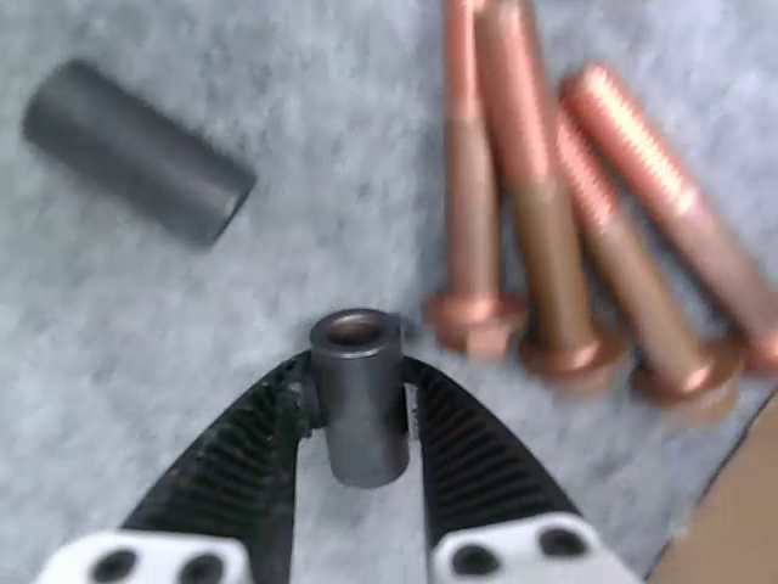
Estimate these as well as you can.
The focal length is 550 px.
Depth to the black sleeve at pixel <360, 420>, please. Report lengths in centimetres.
11.3 cm.

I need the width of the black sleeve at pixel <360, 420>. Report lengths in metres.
Something like 0.018 m.

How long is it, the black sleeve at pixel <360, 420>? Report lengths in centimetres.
Probably 4.0 cm.

